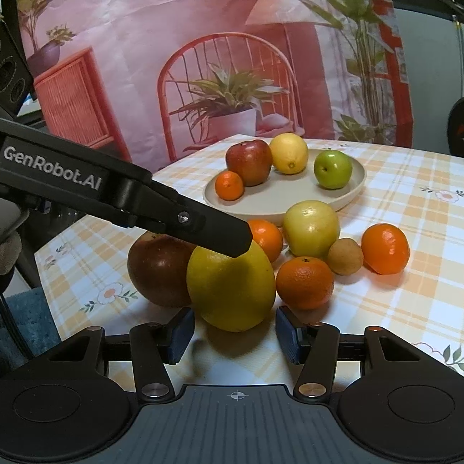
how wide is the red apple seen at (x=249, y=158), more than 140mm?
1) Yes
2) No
2) No
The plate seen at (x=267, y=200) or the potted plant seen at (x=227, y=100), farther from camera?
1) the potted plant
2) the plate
1) the potted plant
